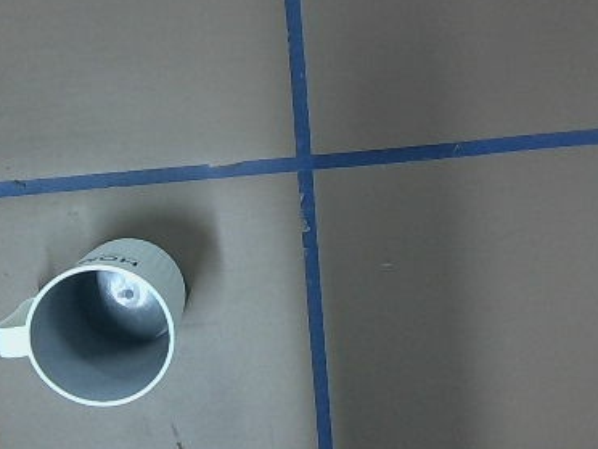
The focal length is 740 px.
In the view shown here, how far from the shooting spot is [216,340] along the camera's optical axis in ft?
1.68

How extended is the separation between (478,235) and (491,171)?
4.4 centimetres

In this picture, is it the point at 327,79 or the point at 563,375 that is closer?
the point at 327,79

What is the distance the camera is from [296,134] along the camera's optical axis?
0.49 metres

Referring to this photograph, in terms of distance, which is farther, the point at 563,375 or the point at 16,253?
the point at 563,375

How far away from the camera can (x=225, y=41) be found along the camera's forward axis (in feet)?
1.55

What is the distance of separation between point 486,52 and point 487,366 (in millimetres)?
212

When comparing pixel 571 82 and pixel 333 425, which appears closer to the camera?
pixel 571 82

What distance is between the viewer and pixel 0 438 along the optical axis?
516 mm

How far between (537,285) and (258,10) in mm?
261

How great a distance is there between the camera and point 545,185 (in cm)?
50.2

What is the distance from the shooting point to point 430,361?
52.0cm

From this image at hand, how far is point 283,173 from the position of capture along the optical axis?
1.612ft

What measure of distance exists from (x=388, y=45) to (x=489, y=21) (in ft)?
0.22

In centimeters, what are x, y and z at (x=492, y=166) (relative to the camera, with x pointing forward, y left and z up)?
(49.7, -12.7, 3.8)

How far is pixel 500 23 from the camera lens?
48.1 centimetres

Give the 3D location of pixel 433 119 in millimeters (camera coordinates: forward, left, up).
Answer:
(490, -87, 68)

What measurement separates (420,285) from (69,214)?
24.1cm

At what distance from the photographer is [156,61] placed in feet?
1.55

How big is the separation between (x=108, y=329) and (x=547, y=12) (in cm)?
35.5

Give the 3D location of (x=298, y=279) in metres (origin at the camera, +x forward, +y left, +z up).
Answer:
(0.505, 0.001, -0.037)
